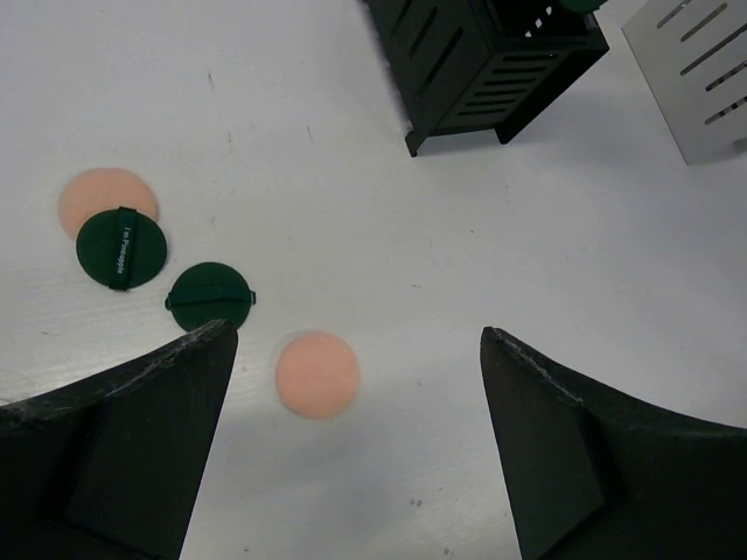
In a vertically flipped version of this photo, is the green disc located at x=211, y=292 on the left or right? left
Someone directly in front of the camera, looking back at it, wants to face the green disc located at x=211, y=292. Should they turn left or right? right
